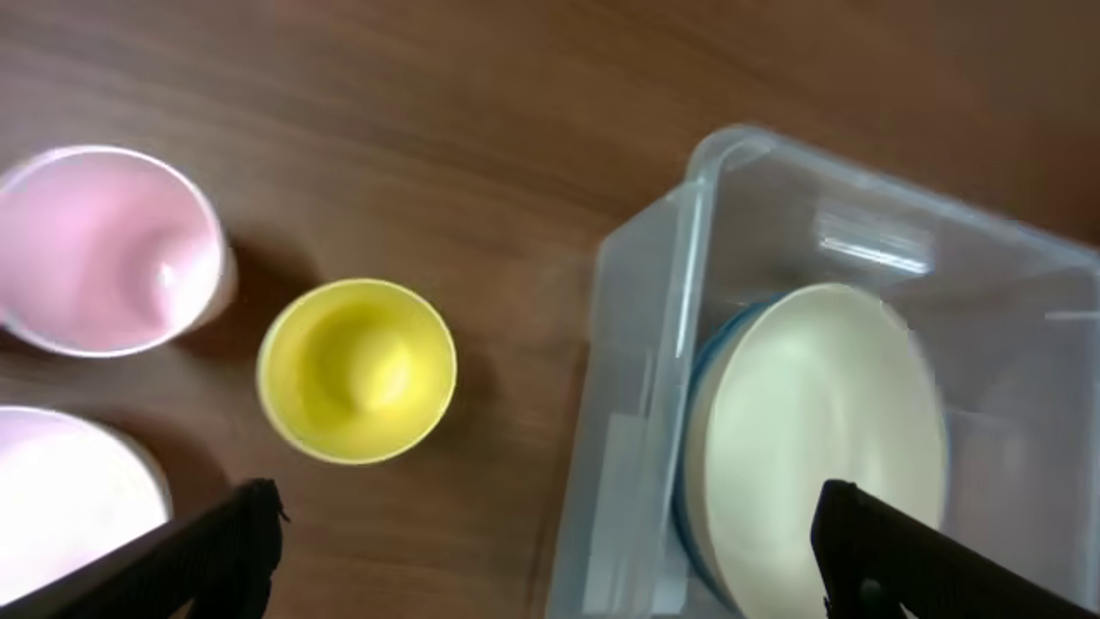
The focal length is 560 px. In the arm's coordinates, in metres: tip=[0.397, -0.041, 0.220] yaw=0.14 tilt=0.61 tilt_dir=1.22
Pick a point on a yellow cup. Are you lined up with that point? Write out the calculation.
Yellow cup: pixel (356, 372)
Going straight down, the gripper lands at: (439, 414)
Offset right in the picture ~ -0.035 m
Offset up in the picture ~ 0.015 m
Picture right, in the arm's axes = (cos(yaw), sin(yaw)) = (cos(0.14), sin(0.14)) = (0.990, 0.140)
Picture up, in the arm's axes = (-sin(yaw), cos(yaw)) = (-0.140, 0.990)
Move = offset right * picture right + offset up * picture up = -0.035 * (0.990, 0.140) + 0.015 * (-0.140, 0.990) = (-0.037, 0.010) m
Goal = tip + move = (0.397, -0.041) + (-0.037, 0.010) = (0.360, -0.031) m
Distance to move = sqrt((-0.037)**2 + 0.010**2) = 0.038 m
Lined up (within 0.02 m)? 0.038 >= 0.02, so no
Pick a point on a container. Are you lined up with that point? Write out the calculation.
Container: pixel (662, 344)
Going straight down, the gripper lands at: (439, 414)
Offset right in the picture ~ 0.083 m
Offset up in the picture ~ 0.030 m
Picture right, in the arm's axes = (cos(yaw), sin(yaw)) = (cos(0.14), sin(0.14)) = (0.990, 0.140)
Picture up, in the arm's axes = (-sin(yaw), cos(yaw)) = (-0.140, 0.990)
Move = offset right * picture right + offset up * picture up = 0.083 * (0.990, 0.140) + 0.030 * (-0.140, 0.990) = (0.078, 0.041) m
Goal = tip + move = (0.397, -0.041) + (0.078, 0.041) = (0.475, 0.000) m
Distance to move = sqrt(0.078**2 + 0.041**2) = 0.088 m
Lined up (within 0.02 m)? 0.088 >= 0.02, so no
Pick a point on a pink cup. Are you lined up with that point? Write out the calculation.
Pink cup: pixel (103, 250)
Going straight down, the gripper lands at: (439, 414)
Offset right in the picture ~ -0.149 m
Offset up in the picture ~ 0.073 m
Picture right, in the arm's axes = (cos(yaw), sin(yaw)) = (cos(0.14), sin(0.14)) = (0.990, 0.140)
Picture up, in the arm's axes = (-sin(yaw), cos(yaw)) = (-0.140, 0.990)
Move = offset right * picture right + offset up * picture up = -0.149 * (0.990, 0.140) + 0.073 * (-0.140, 0.990) = (-0.158, 0.051) m
Goal = tip + move = (0.397, -0.041) + (-0.158, 0.051) = (0.239, 0.010) m
Distance to move = sqrt((-0.158)**2 + 0.051**2) = 0.166 m
Lined up (within 0.02 m)? 0.166 >= 0.02, so no
